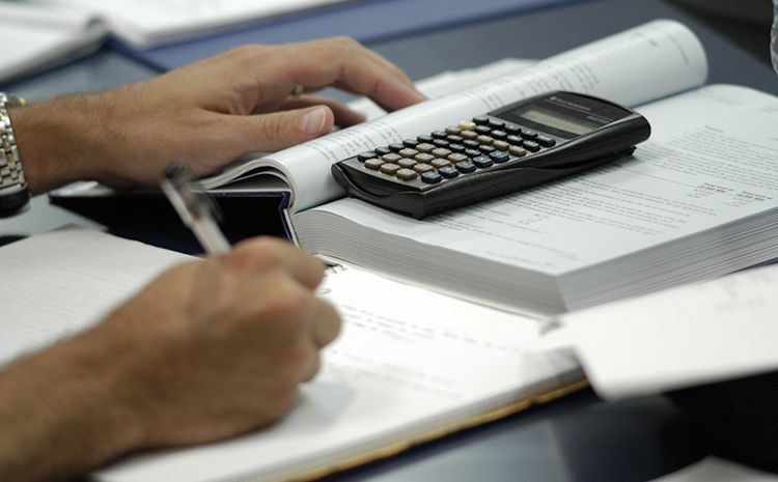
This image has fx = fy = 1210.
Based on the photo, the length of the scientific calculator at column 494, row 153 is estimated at 6.2 inches.
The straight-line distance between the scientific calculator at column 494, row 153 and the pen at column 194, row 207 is 7.6 inches.
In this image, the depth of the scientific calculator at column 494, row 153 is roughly 24.3 inches.
